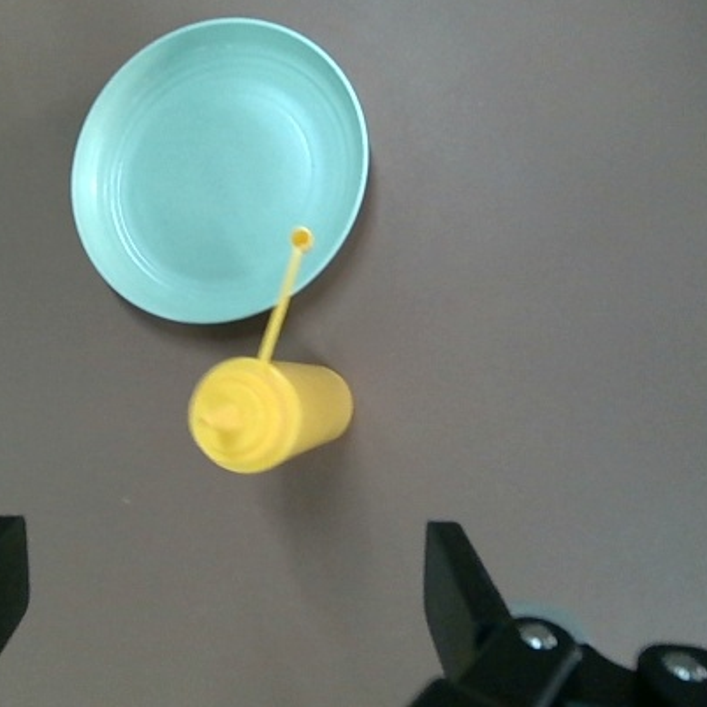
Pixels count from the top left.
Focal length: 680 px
To slide the mint green plate at x=218, y=167 to the horizontal centre of the photo, which way should it move, right or left?
[1] left
[2] right
Answer:
2
Of the right or left border of the picture, which does the mint green plate at x=218, y=167 sit nearer to?
[1] left
[2] right
Answer:
1
